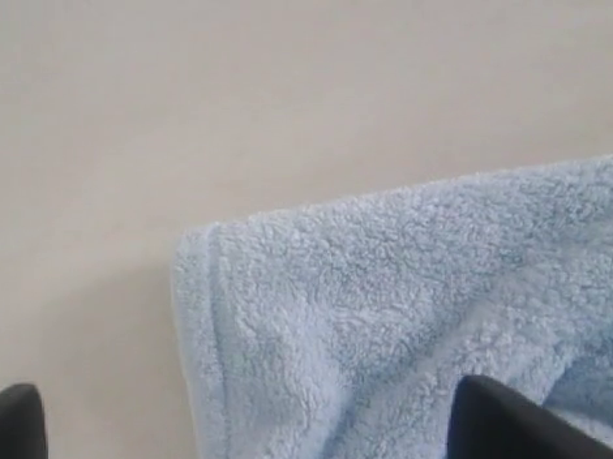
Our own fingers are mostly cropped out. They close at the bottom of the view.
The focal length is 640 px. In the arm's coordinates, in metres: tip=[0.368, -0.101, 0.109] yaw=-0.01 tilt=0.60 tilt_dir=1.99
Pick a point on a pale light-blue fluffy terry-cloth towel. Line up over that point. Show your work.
Pale light-blue fluffy terry-cloth towel: at (335, 320)
Going straight down, the gripper lands at: (339, 431)
Gap right in the image ≈ 0.000 m
Gap up in the image ≈ 0.039 m
Image right, in the arm's axes = (cos(yaw), sin(yaw)) = (cos(-0.01), sin(-0.01)) = (1.000, -0.010)
Image up, in the arm's axes = (-sin(yaw), cos(yaw)) = (0.010, 1.000)
Move = gap right * image right + gap up * image up = 0.000 * (1.000, -0.010) + 0.039 * (0.010, 1.000) = (0.000, 0.039) m
New position = tip + move = (0.368, -0.101) + (0.000, 0.039) = (0.368, -0.062) m
Distance to move = sqrt(0.000^2 + 0.039^2) = 0.039 m
Already lined up (within 0.02 m)? 0.039 >= 0.02, so no
